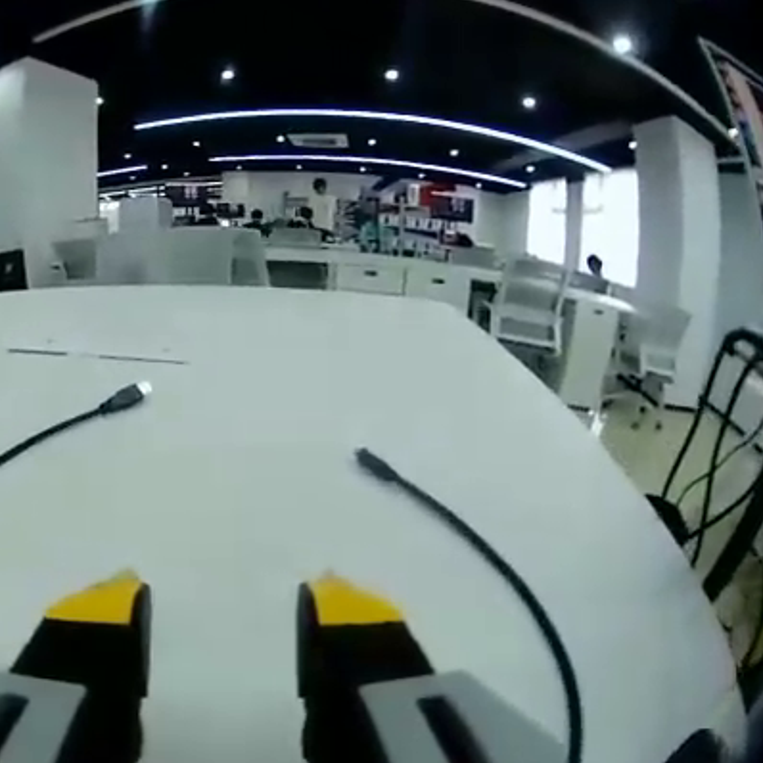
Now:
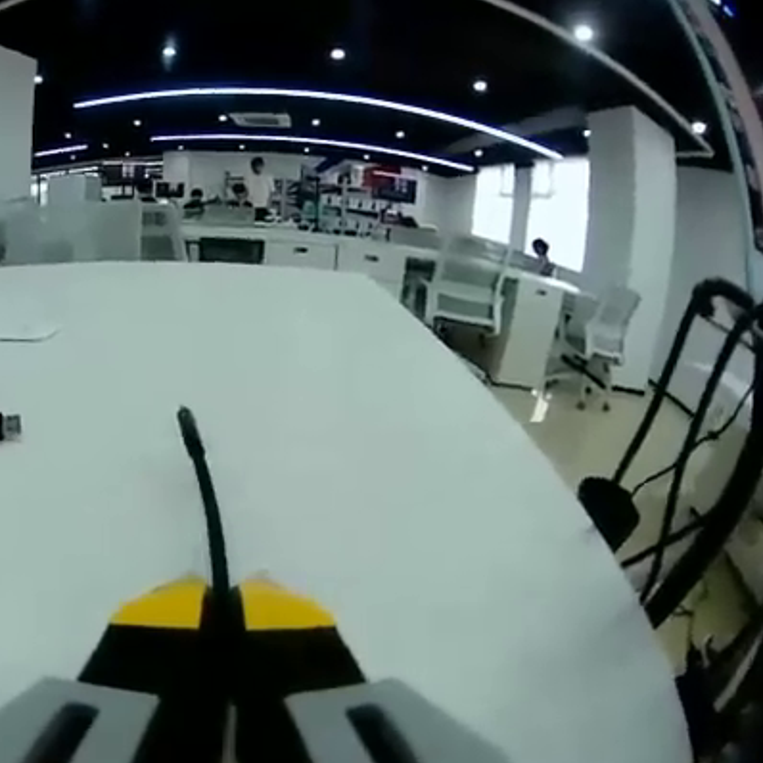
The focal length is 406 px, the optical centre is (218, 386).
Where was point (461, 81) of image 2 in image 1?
[510, 98]
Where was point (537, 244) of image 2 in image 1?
[591, 261]
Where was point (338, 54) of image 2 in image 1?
[392, 75]
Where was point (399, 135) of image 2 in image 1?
[453, 153]
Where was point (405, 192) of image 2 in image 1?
[463, 211]
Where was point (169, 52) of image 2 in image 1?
[228, 75]
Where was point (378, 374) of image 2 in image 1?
[477, 397]
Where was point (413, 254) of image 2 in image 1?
[475, 275]
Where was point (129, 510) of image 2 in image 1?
[319, 509]
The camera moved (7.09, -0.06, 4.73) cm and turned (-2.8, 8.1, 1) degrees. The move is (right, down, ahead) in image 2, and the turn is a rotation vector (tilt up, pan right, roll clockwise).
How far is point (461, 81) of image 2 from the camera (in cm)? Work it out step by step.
Same point in image 1: (510, 98)
Lens distortion: too large to triangulate
Depth ≈ 282.3 cm
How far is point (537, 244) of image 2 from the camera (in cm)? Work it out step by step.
Same point in image 1: (591, 261)
Lens distortion: too large to triangulate
Depth ≈ 334.5 cm
